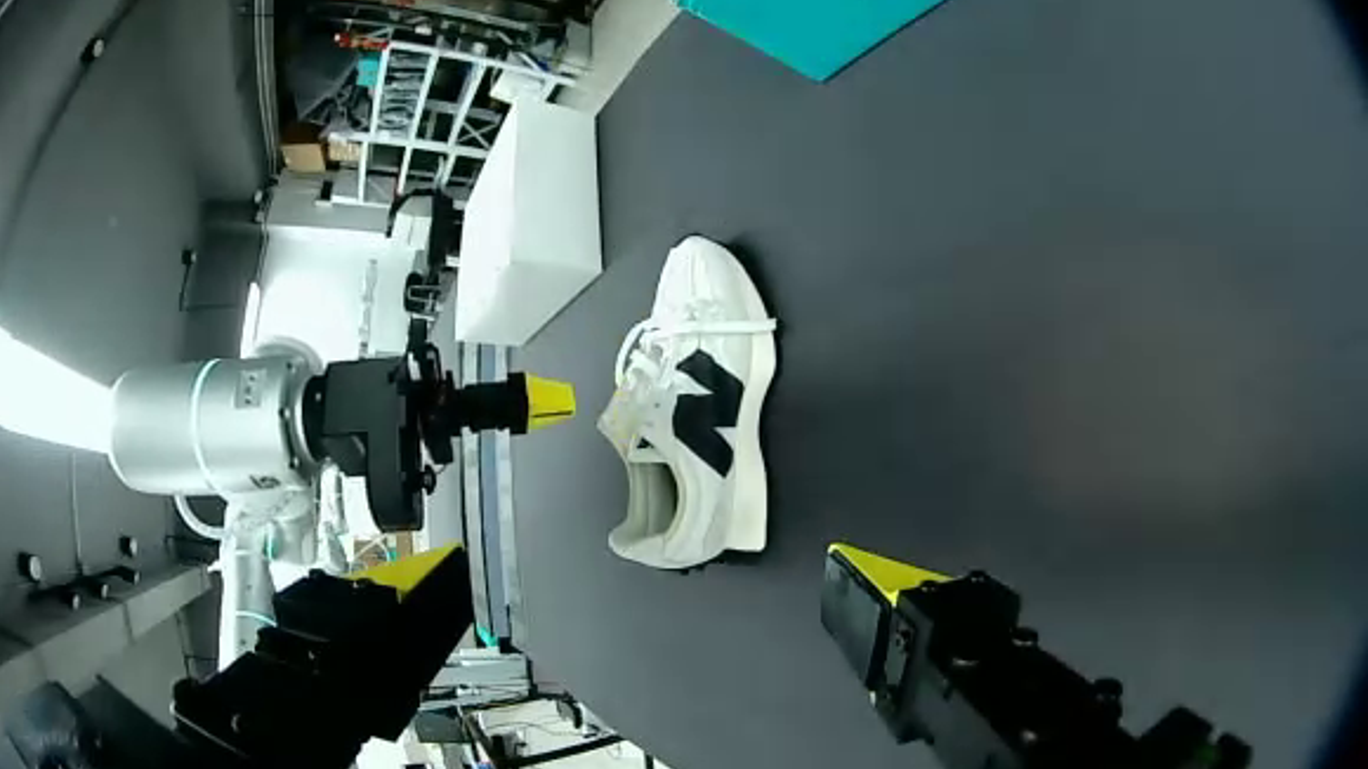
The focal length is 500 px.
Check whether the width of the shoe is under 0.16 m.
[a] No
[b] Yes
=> b
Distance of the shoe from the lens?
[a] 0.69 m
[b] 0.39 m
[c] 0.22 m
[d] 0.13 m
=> b
